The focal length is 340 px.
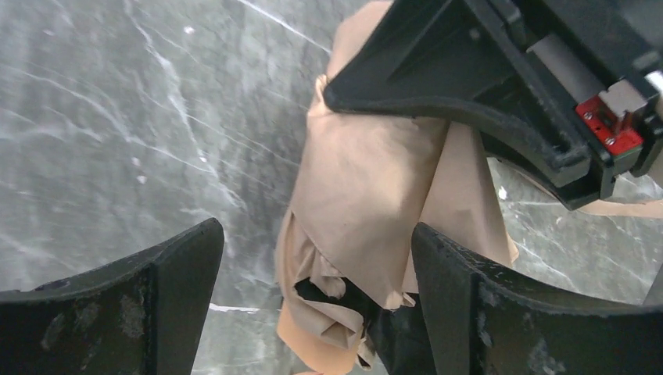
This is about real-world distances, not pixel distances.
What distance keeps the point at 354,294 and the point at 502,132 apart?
8.9 centimetres

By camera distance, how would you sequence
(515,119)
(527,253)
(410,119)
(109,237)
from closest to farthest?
(515,119) < (410,119) < (109,237) < (527,253)

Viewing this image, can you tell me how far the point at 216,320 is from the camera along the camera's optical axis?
192 millimetres

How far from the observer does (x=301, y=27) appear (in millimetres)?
213

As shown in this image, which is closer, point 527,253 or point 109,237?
point 109,237

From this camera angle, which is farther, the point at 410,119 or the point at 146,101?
the point at 146,101

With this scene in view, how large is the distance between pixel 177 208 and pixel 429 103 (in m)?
0.148

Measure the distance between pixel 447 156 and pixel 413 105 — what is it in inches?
1.01

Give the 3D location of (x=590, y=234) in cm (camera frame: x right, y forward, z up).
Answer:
(18.4, 23.7, -3.2)

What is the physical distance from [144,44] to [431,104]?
17.2 centimetres

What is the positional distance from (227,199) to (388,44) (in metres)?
0.122

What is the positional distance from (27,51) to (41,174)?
70 millimetres

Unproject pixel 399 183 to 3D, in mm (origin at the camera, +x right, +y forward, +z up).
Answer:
(30, 149, 3)

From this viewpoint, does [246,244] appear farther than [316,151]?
Yes

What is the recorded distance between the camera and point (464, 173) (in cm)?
13.4

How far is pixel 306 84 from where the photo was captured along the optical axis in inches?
8.30

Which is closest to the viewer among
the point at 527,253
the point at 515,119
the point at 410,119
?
the point at 515,119

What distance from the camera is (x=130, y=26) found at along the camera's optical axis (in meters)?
0.197

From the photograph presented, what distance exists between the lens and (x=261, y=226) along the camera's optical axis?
20.0 cm

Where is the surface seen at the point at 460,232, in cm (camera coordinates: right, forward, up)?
(5.1, 13.2, -1.7)

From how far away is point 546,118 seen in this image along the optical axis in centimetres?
9.9

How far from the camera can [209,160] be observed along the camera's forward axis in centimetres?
19.9

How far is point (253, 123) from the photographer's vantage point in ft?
0.670
